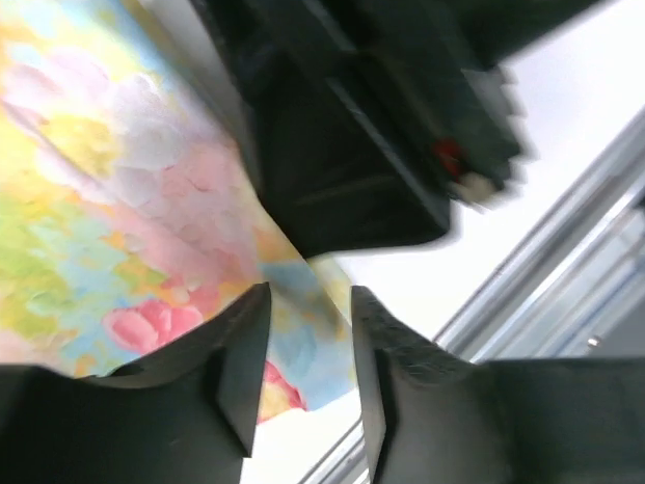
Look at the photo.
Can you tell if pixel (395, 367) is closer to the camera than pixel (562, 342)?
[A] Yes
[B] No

[A]

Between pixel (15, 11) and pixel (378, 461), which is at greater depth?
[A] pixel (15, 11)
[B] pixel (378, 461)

[A]

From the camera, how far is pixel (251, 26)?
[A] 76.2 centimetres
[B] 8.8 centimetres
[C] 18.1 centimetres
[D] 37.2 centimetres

[B]

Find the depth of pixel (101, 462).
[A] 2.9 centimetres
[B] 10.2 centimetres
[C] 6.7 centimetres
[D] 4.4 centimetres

[D]

